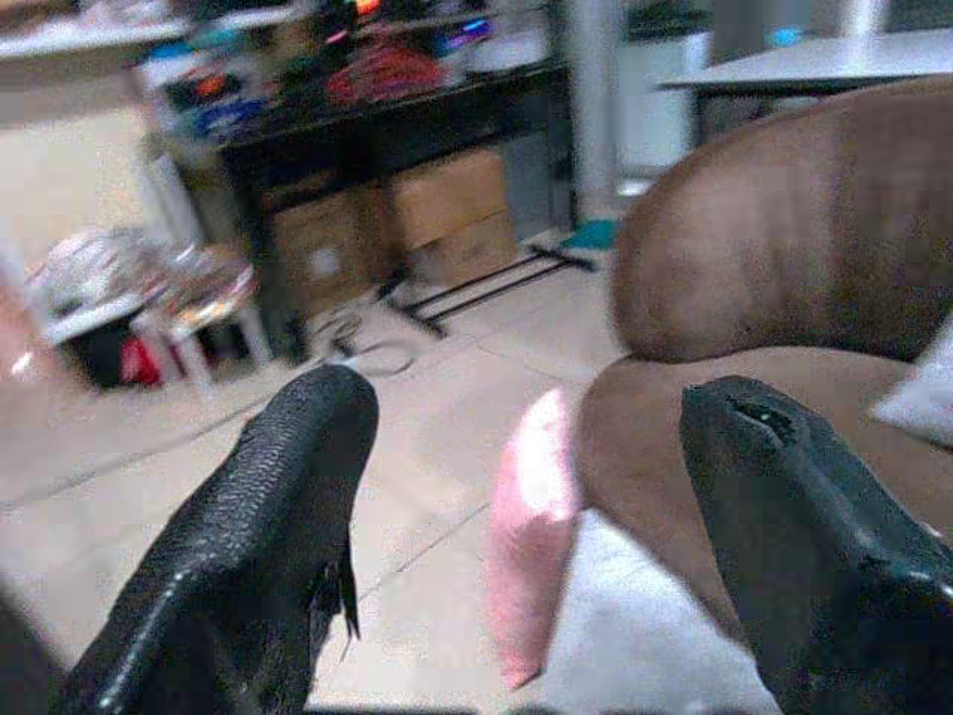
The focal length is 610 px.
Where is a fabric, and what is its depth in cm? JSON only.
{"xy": [533, 510], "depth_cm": 77.0}
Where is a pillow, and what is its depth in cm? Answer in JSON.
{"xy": [918, 405], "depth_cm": 69.0}
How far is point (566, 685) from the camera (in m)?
0.636
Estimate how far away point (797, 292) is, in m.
0.919
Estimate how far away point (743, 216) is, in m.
0.900
